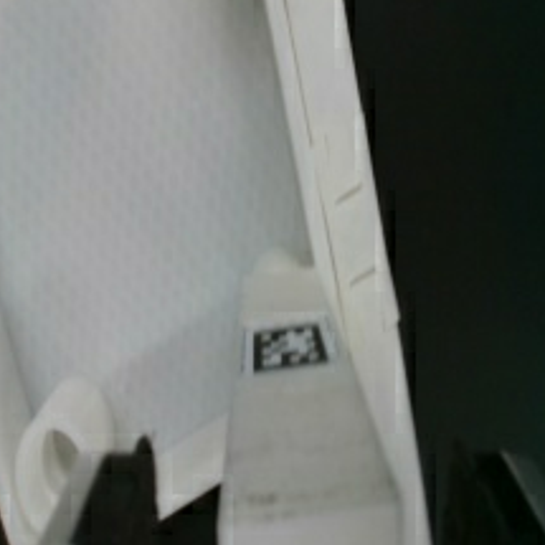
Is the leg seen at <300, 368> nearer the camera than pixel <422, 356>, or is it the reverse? leg seen at <300, 368>
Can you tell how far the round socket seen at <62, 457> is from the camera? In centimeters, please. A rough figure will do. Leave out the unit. 20
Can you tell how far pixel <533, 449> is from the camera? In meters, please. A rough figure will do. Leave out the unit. 0.21
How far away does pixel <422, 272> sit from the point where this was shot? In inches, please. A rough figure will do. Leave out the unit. 8
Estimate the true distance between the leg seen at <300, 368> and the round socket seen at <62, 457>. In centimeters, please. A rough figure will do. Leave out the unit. 15
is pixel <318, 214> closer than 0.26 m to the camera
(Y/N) Y
